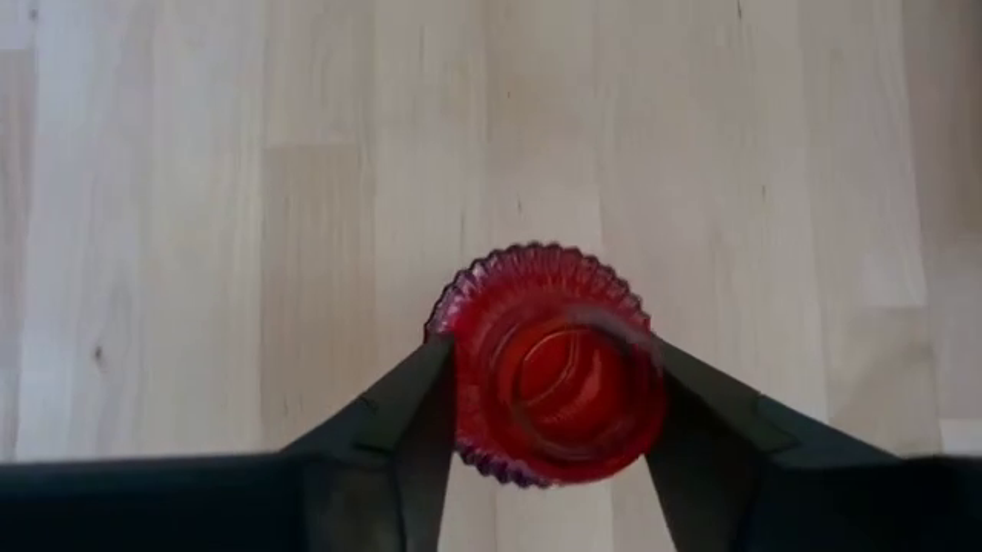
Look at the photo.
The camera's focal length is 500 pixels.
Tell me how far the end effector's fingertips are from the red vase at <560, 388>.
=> 2.0 cm
